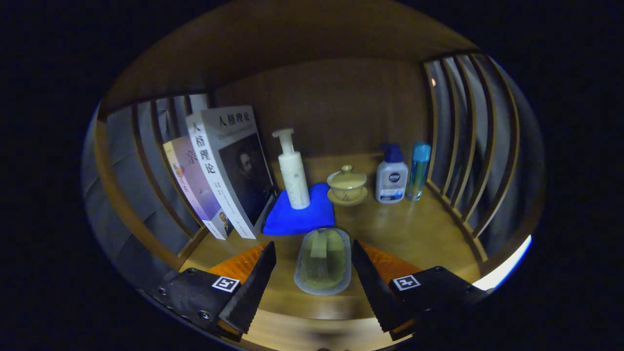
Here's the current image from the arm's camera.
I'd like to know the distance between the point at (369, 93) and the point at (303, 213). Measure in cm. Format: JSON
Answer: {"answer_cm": 31.1}
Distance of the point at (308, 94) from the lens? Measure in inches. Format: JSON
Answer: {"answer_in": 11.4}
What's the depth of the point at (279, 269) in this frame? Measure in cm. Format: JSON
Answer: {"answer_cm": 20.4}
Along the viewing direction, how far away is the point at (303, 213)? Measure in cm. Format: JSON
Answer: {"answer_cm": 29.1}
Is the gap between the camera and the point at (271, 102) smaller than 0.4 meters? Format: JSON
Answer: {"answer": true}
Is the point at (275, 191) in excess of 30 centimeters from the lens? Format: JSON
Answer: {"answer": true}
